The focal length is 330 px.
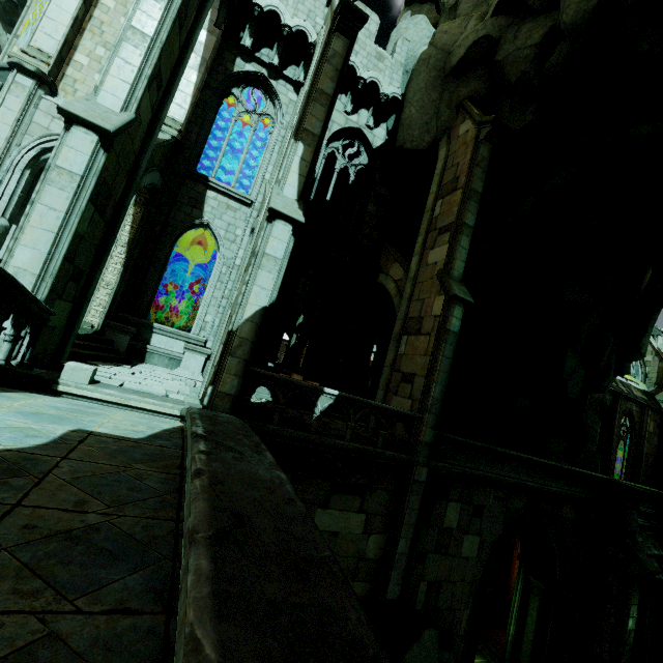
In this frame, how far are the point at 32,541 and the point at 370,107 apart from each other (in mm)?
18740

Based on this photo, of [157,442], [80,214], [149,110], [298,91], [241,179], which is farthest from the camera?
[241,179]

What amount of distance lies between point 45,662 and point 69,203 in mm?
7579

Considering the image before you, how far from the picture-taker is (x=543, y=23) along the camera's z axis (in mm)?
11391

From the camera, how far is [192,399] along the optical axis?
8.77 metres

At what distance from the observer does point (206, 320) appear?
1312 cm

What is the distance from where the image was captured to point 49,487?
222 centimetres

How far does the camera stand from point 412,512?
30.6 feet

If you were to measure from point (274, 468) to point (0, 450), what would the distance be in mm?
2059

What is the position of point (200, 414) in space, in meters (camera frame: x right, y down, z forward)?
(-1.74, 1.11, 4.40)

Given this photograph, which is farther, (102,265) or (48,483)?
(102,265)

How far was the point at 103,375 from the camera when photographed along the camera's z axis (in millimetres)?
7707

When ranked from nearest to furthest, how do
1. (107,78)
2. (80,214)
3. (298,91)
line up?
(80,214) → (107,78) → (298,91)

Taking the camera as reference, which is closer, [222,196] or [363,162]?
[222,196]

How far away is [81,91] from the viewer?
11711 millimetres

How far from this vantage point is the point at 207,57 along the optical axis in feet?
42.4

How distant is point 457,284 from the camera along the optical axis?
10570 mm

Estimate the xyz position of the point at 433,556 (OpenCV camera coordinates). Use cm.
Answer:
(303, 670, 985)

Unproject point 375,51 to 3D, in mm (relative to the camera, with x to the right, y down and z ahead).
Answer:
(1992, -12680, 15000)

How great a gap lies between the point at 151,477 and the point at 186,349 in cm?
1017

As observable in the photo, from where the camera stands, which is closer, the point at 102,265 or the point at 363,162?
the point at 102,265

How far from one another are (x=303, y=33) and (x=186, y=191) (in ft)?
27.7

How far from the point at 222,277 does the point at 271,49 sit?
10.0 m
